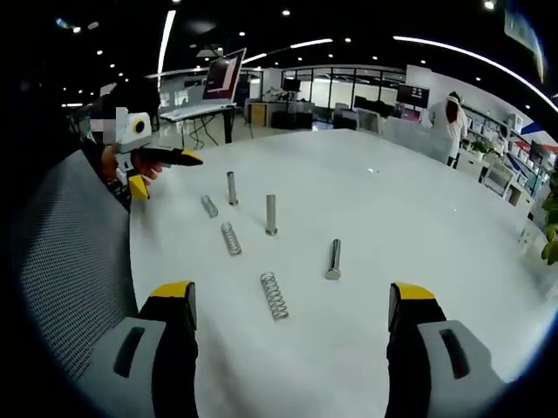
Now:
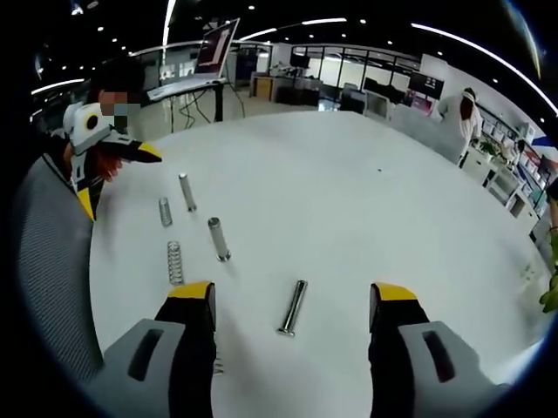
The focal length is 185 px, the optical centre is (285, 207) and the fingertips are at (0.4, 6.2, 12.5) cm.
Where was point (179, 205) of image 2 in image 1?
[220, 201]
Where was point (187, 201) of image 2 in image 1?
[230, 196]
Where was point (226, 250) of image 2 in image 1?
[274, 224]
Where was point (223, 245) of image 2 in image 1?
[274, 218]
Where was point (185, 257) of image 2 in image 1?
[237, 235]
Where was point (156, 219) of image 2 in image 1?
[201, 212]
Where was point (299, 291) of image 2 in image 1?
[336, 245]
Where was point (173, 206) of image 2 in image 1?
[215, 202]
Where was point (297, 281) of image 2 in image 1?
[333, 240]
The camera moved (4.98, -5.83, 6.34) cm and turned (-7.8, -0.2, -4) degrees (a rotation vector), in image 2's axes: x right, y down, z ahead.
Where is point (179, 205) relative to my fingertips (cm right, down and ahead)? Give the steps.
Match in image 1: (220, 201)
Lens distortion: too large to triangulate
Depth by eye ≈ 25.0 cm
Right of the camera ≈ -16.3 cm
Down from the camera ≈ -0.2 cm
From the fingertips = (right, down, depth) - fingertips = (-16.3, -0.2, 25.0) - (0.4, 6.2, 12.5) = (-16.7, -6.4, 12.5) cm
Is that point where the fingertips would close? no
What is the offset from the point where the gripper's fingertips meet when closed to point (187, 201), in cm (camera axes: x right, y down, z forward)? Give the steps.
Match in image 1: (230, 196)
Lens distortion: too large to triangulate
Depth by eye ≈ 23.5 cm
Right of the camera ≈ -13.7 cm
Down from the camera ≈ -0.8 cm
From the fingertips = (right, down, depth) - fingertips = (-13.7, -0.8, 23.5) - (0.4, 6.2, 12.5) = (-14.1, -7.0, 11.0) cm
Is that point where the fingertips would close? no
